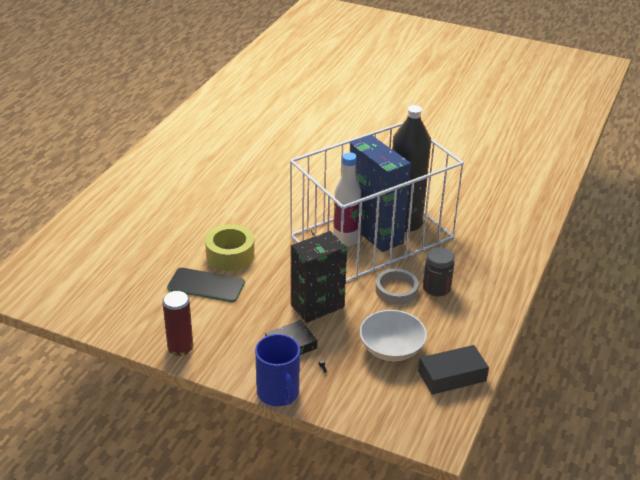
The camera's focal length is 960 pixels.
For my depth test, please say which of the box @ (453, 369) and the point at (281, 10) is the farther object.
The point at (281, 10) sits farther back.
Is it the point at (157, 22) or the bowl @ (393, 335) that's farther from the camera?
I'd go with the point at (157, 22).
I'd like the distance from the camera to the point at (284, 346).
6.1ft from the camera.
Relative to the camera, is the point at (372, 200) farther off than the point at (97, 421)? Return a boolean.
False
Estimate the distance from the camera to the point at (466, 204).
7.8ft.
